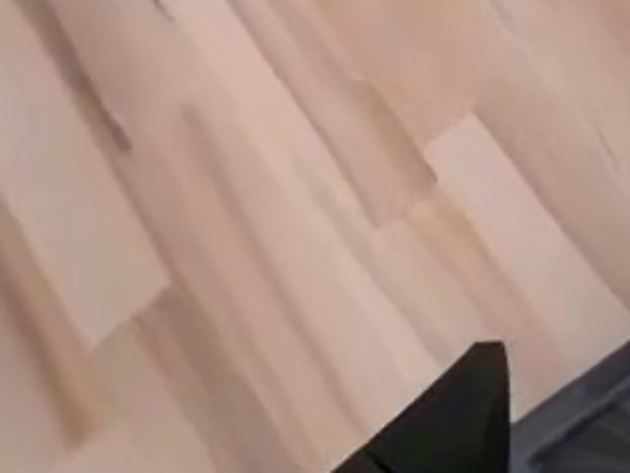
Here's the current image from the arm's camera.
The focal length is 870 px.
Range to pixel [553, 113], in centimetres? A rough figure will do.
I'd say 26 centimetres.
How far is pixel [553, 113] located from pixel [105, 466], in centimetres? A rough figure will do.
Around 19 centimetres, point to point.
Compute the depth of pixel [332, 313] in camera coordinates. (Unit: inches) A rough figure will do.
It's about 11 inches away.
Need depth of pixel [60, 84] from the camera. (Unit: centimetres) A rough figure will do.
The depth is 35 centimetres.
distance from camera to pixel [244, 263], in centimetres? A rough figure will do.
Its depth is about 30 centimetres.
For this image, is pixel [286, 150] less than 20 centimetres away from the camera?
no
